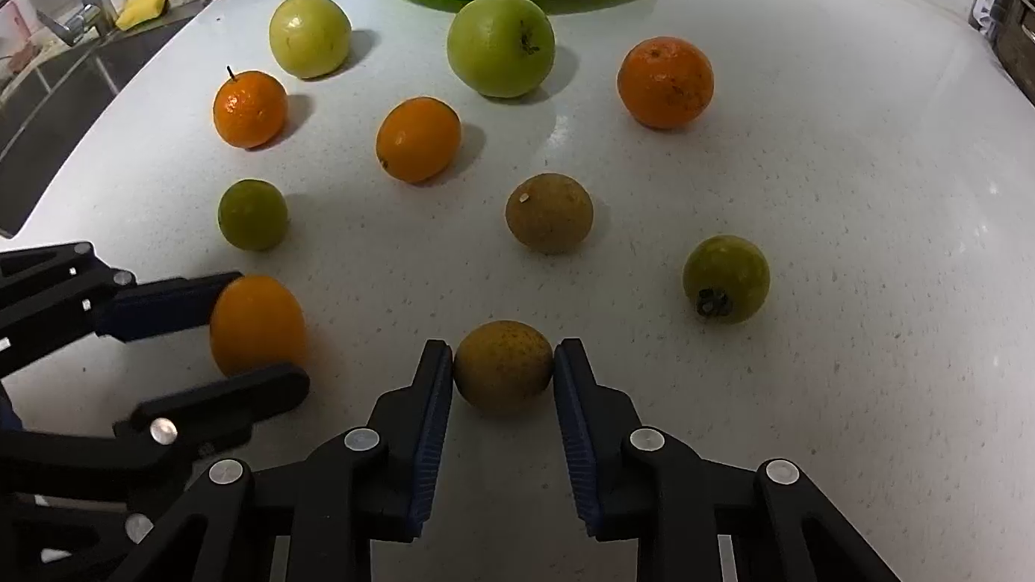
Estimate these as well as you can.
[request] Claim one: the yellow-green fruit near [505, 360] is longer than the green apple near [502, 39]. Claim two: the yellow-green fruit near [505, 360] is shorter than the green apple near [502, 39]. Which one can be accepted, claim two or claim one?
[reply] Claim two.
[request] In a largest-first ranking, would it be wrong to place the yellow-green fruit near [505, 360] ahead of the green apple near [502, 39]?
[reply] Yes.
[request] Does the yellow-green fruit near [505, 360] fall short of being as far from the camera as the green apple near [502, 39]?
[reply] Yes.
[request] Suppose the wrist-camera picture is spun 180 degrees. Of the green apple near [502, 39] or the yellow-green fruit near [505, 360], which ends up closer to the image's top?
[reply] The yellow-green fruit.
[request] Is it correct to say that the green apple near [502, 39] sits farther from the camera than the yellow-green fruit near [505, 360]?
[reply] Yes.
